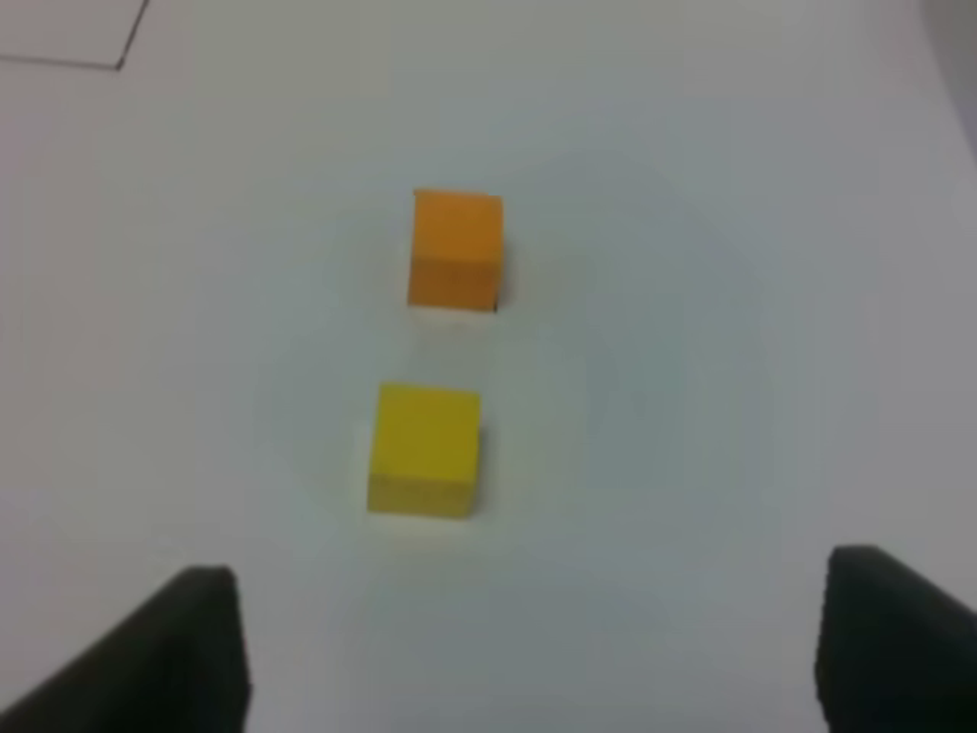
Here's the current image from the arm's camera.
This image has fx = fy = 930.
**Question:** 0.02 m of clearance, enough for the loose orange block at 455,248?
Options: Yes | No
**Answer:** No

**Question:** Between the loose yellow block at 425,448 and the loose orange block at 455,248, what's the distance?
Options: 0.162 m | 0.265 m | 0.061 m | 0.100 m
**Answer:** 0.100 m

